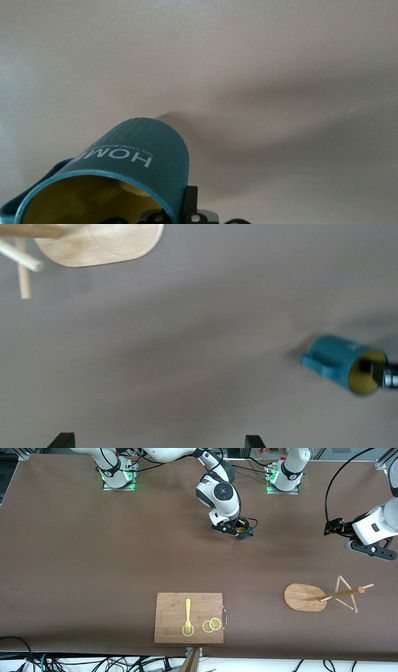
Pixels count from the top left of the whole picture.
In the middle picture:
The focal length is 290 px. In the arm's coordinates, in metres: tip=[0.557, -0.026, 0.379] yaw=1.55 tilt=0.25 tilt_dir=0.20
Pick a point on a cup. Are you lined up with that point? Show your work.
Cup: pixel (344, 363)
Spot straight below the gripper: (161, 297)
Gap right in the picture ≈ 0.287 m
Gap up in the picture ≈ -0.089 m
Picture right, in the arm's axes = (cos(yaw), sin(yaw)) = (cos(1.55), sin(1.55)) = (0.021, 1.000)
Picture up, in the arm's axes = (-sin(yaw), cos(yaw)) = (-1.000, 0.021)
Move = gap right × picture right + gap up × picture up = 0.287 × (0.021, 1.000) + (-0.089) × (-1.000, 0.021) = (0.095, 0.285) m
New position = tip + move = (0.557, -0.026) + (0.095, 0.285) = (0.652, 0.259) m
Distance to move = √(0.095² + 0.285²) = 0.300 m
Lined up (within 0.02 m)? 0.300 ≥ 0.02, so no
